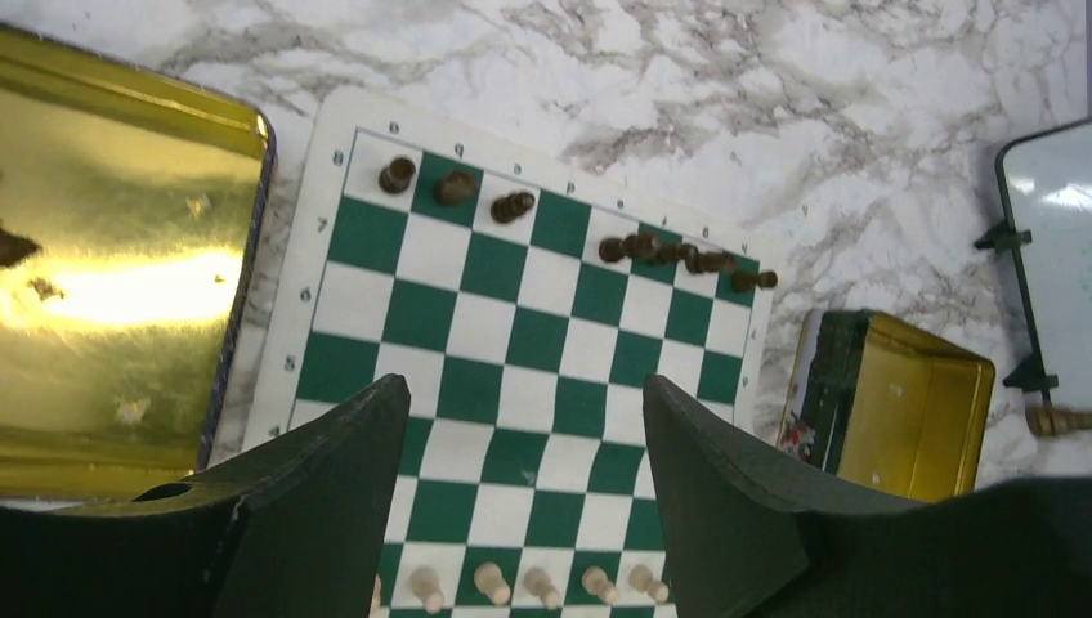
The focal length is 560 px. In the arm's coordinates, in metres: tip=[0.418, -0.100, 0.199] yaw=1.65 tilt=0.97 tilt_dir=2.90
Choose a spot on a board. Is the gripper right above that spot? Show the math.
Board: pixel (524, 331)
Going straight down, the gripper lands at: (400, 358)
Gap right in the picture ≈ 0.074 m
Gap up in the picture ≈ 0.015 m
Picture right, in the arm's axes = (cos(yaw), sin(yaw)) = (cos(1.65), sin(1.65)) = (-0.079, 0.997)
Picture up, in the arm's axes = (-sin(yaw), cos(yaw)) = (-0.997, -0.079)
Move = gap right × picture right + gap up × picture up = 0.074 × (-0.079, 0.997) + 0.015 × (-0.997, -0.079) = (-0.021, 0.073) m
Target = tip + move = (0.418, -0.100) + (-0.021, 0.073) = (0.397, -0.027) m
Distance to move = √((-0.021)² + 0.073²) = 0.076 m
Lined up (within 0.02 m)? 0.076 ≥ 0.02, so no
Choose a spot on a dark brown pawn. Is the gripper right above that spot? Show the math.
Dark brown pawn: pixel (510, 206)
Going straight down, the gripper lands at: (400, 358)
Gap right in the picture ≈ 0.053 m
Gap up in the picture ≈ 0.083 m
Picture right, in the arm's axes = (cos(yaw), sin(yaw)) = (cos(1.65), sin(1.65)) = (-0.079, 0.997)
Picture up, in the arm's axes = (-sin(yaw), cos(yaw)) = (-0.997, -0.079)
Move = gap right × picture right + gap up × picture up = 0.053 × (-0.079, 0.997) + 0.083 × (-0.997, -0.079) = (-0.087, 0.046) m
Target = tip + move = (0.418, -0.100) + (-0.087, 0.046) = (0.331, -0.054) m
Distance to move = √((-0.087)² + 0.046²) = 0.098 m
Lined up (within 0.02 m)? 0.098 ≥ 0.02, so no
